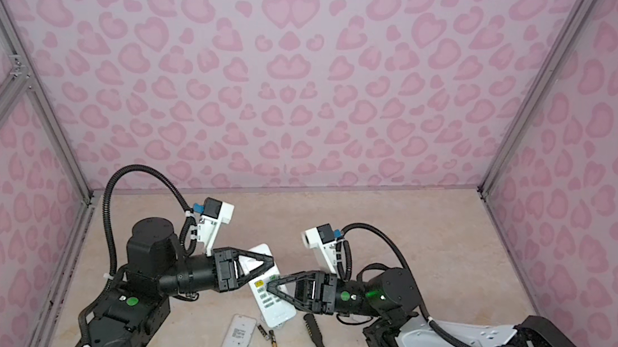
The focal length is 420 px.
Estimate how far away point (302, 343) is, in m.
0.93
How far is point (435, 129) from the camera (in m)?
1.12
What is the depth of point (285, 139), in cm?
113.5
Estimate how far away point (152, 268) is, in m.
0.57
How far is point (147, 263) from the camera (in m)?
0.56
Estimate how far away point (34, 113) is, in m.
1.01
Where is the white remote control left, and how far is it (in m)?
(239, 334), 0.923 m
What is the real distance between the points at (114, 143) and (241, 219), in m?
0.40
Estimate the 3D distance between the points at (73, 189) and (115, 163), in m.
0.15
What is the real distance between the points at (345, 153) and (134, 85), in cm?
57.9
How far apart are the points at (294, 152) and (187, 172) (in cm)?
31.4
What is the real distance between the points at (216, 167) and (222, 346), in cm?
51.6
